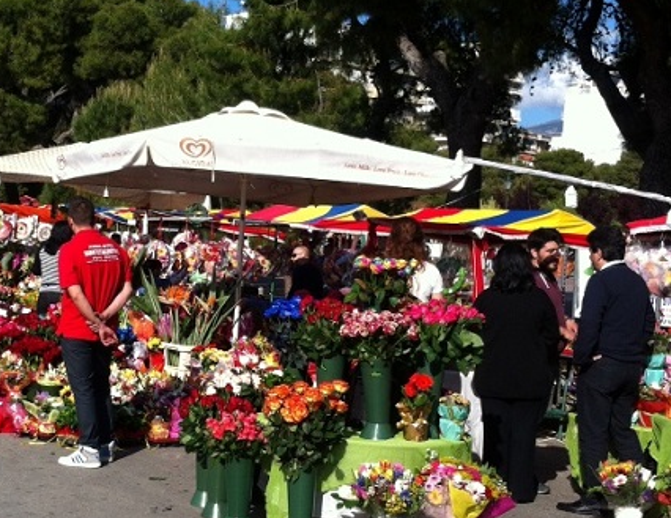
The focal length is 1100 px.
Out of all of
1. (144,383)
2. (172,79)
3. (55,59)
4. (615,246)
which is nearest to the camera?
(615,246)

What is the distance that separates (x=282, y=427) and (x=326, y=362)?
0.53 metres

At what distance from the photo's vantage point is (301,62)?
69.8ft

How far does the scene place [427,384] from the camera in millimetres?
5680

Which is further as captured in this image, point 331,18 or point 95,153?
point 331,18

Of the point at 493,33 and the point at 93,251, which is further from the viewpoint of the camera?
the point at 493,33

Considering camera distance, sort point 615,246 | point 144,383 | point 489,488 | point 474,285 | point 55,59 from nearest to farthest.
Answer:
point 489,488 < point 615,246 < point 144,383 < point 474,285 < point 55,59

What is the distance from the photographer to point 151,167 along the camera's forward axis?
26.5 feet

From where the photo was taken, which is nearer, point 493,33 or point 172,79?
point 493,33

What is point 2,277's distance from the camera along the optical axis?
40.5ft

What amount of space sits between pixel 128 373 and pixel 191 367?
53 cm

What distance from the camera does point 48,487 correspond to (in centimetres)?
677

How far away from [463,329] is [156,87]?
76.1 ft

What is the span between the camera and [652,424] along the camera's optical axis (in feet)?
22.7

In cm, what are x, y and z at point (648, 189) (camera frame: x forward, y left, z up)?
(1393, -386, 85)

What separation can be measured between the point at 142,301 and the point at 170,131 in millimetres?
2285

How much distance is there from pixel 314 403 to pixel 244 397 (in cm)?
52

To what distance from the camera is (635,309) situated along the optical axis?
6645mm

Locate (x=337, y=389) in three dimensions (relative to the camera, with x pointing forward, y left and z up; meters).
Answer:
(5.62, -0.01, -0.67)

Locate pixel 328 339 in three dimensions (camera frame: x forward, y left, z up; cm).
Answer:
(587, 4, -43)

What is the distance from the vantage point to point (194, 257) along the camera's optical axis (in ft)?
35.7

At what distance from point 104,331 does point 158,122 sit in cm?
1892

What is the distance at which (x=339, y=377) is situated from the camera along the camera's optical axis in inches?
236
